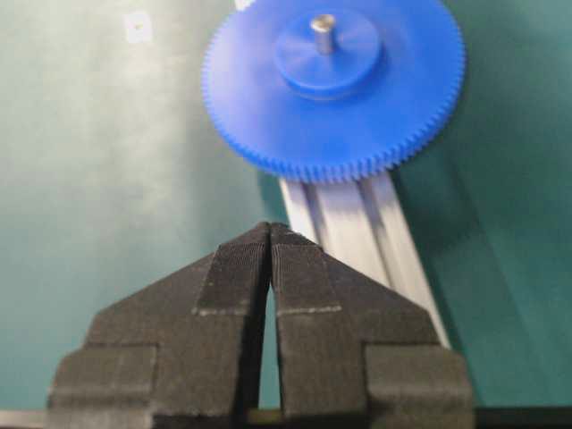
Okay, pixel column 156, row 93 versus pixel column 107, row 325: which one's closer to the camera? Tell me briefly. Pixel column 107, row 325 is closer.
Are the camera and the gear at pixel column 332, row 85 less than 50 cm apart? True or false? True
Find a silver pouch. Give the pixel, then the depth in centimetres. I can't tell, because I don't see any silver pouch.
